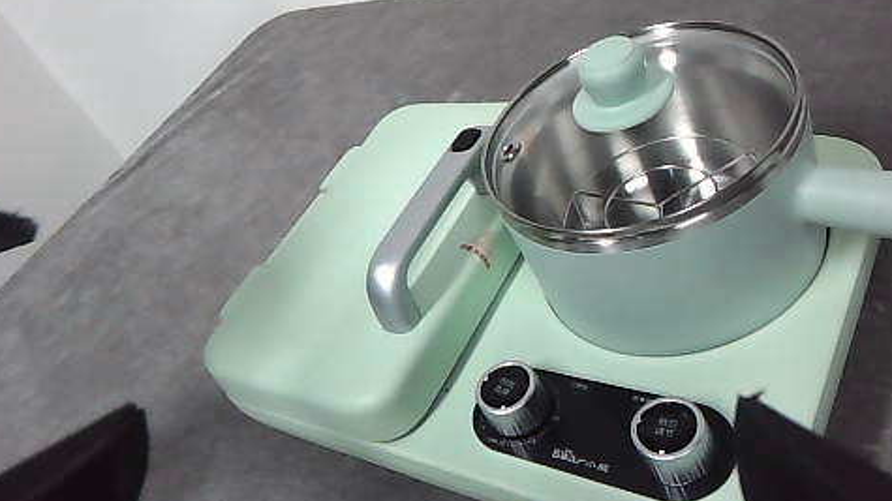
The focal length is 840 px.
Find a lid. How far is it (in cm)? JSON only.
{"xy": [660, 126], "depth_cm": 43.5}
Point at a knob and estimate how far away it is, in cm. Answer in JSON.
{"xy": [513, 398], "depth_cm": 42.3}
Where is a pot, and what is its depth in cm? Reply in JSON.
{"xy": [660, 190], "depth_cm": 44.5}
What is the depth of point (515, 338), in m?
0.47
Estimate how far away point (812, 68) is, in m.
0.62
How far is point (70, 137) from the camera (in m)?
1.61
